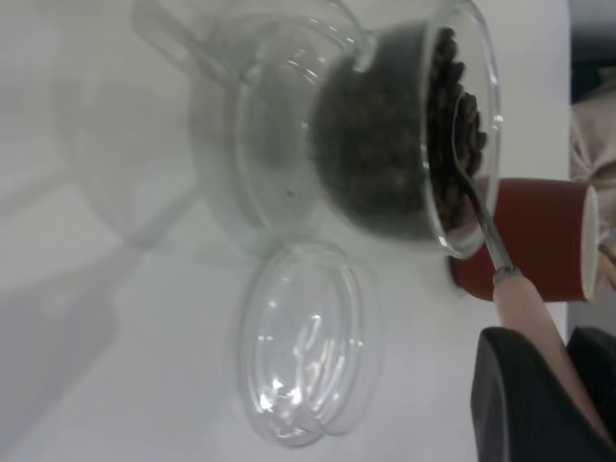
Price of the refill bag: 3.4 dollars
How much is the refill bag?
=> 3.4 dollars
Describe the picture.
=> A gripper holds a spoon with a pink handle in a clear container of dark beans or pellets, with a clear lid and a reddish-brown cup nearby on a white surface.
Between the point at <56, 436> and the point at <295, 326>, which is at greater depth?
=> point at <295, 326>
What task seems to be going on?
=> Scooping dark beans or pellets with a spoon
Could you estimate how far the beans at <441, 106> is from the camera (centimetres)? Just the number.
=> 21.1
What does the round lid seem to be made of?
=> Clear glass or plastic
